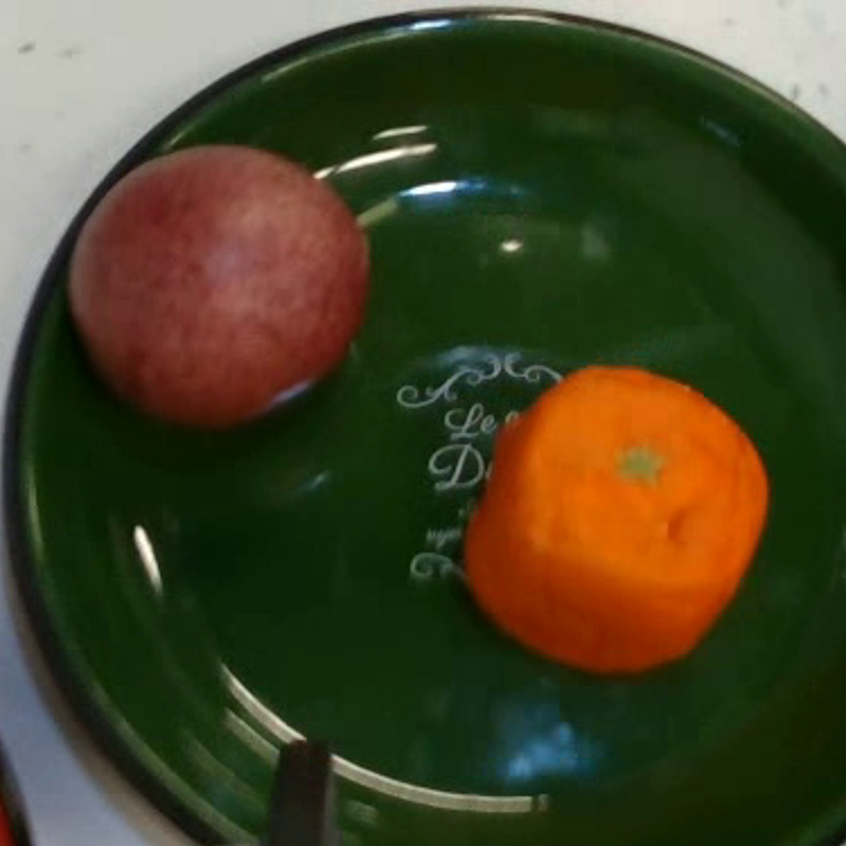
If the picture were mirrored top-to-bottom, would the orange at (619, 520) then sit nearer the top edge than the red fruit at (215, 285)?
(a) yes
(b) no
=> (a)
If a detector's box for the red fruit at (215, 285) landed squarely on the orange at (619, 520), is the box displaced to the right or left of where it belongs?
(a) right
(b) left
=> (a)
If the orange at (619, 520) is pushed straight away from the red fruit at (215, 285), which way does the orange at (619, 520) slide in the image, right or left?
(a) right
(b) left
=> (a)
